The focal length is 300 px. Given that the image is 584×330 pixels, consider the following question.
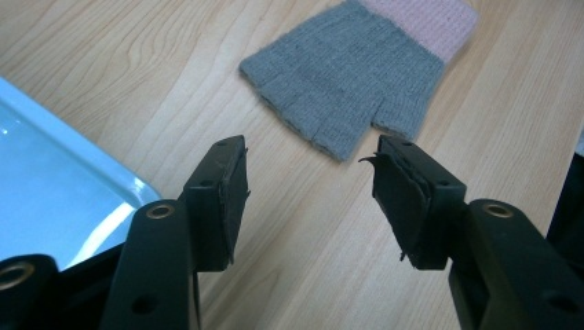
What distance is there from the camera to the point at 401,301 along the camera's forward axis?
16.1cm

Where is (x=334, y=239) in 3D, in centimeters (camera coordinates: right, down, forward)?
(2.3, 4.2, 16.8)

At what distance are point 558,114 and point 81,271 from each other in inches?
11.31

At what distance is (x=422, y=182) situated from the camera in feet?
0.263

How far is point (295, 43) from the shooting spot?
208 mm

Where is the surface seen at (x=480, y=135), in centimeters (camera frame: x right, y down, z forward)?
(12.7, -2.0, 20.1)

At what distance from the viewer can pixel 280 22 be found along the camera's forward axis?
0.706ft

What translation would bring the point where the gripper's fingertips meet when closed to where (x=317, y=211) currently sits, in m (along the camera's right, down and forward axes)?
(0.010, 0.031, 0.064)

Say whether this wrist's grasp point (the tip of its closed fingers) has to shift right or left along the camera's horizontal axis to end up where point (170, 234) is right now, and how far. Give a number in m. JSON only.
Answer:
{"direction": "left", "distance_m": 0.032}

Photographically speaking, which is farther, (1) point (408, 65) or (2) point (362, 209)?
(1) point (408, 65)

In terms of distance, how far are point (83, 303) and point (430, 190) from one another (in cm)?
8.4

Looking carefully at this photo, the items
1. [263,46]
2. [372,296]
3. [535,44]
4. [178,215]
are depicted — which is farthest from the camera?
[535,44]

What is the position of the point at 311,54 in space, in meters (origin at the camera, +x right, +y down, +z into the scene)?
(0.014, -0.077, 0.206)

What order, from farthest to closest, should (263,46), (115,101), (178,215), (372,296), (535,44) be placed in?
(535,44) > (263,46) > (115,101) > (372,296) > (178,215)

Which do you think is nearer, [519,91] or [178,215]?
[178,215]

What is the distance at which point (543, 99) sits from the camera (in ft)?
0.712

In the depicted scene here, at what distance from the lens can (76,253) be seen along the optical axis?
151 millimetres

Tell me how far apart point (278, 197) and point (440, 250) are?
0.339 feet

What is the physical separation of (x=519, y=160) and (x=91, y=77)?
28.3 cm

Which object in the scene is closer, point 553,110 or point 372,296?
point 372,296

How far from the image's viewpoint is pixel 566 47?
23.7 centimetres

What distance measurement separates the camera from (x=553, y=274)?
0.054m

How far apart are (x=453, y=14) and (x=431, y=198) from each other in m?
0.221

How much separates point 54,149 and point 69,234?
5.0 centimetres

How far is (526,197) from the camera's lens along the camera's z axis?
0.623 ft

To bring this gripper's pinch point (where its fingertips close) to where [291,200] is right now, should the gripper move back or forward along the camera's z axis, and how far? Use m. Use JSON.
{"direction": "forward", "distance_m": 0.065}

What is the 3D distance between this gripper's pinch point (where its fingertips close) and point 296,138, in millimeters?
79
